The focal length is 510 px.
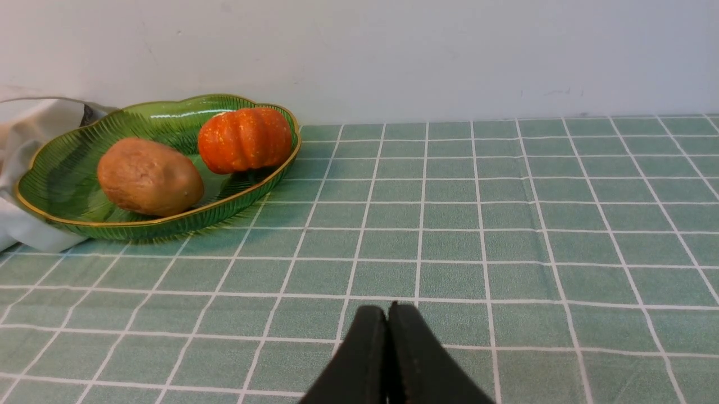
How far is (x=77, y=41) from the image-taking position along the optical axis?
560 millimetres

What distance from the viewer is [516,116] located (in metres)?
0.569

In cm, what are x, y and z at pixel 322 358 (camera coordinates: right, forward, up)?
(-2.9, 30.9, -9.0)

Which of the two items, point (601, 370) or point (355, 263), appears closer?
point (601, 370)

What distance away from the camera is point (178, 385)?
0.990 ft

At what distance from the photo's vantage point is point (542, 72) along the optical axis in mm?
536

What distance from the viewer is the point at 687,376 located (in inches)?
11.01

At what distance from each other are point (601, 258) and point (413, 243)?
135 millimetres

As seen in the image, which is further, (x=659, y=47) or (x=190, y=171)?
(x=659, y=47)

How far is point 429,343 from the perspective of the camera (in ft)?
0.309

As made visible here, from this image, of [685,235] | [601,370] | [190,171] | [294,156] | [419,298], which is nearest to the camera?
[601,370]

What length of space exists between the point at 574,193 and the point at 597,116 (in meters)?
0.164

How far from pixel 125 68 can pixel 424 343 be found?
58.9 cm

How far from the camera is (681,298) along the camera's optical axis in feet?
1.069

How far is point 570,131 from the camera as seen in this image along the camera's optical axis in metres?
0.529

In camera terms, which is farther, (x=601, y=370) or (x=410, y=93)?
(x=410, y=93)

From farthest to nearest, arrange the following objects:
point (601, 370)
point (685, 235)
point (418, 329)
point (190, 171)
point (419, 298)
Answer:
point (190, 171) > point (685, 235) > point (419, 298) > point (601, 370) > point (418, 329)

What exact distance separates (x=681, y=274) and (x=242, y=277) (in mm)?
305

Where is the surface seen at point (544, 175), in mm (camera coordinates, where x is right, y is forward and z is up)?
(157, 463, 33)

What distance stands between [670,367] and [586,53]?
344mm

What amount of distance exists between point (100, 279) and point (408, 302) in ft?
0.771

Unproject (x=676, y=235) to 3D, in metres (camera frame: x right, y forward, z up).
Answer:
(0.226, 0.378, -0.018)

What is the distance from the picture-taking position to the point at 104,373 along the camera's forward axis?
313 mm
